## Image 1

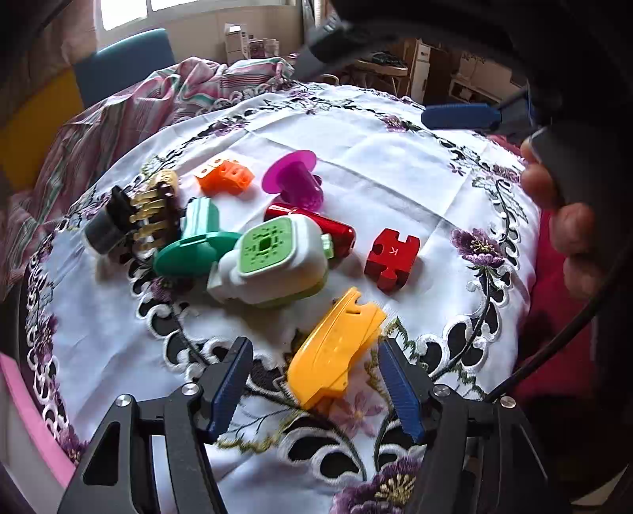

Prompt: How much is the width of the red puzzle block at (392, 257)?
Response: 3 cm

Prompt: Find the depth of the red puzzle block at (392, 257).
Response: 16 cm

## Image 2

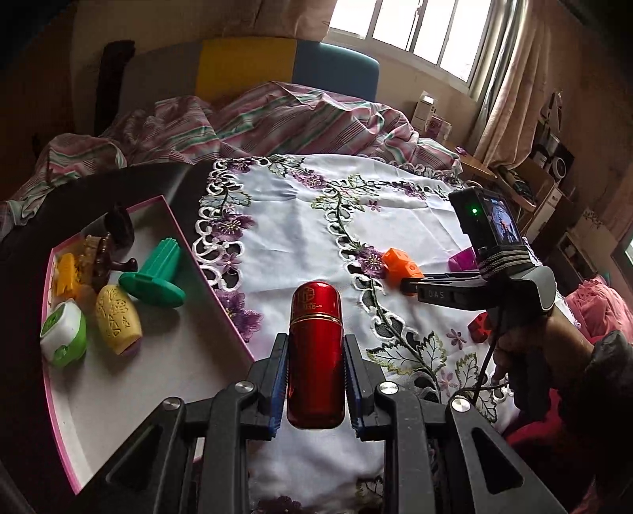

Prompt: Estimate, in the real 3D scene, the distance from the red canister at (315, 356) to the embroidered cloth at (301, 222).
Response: 26 cm

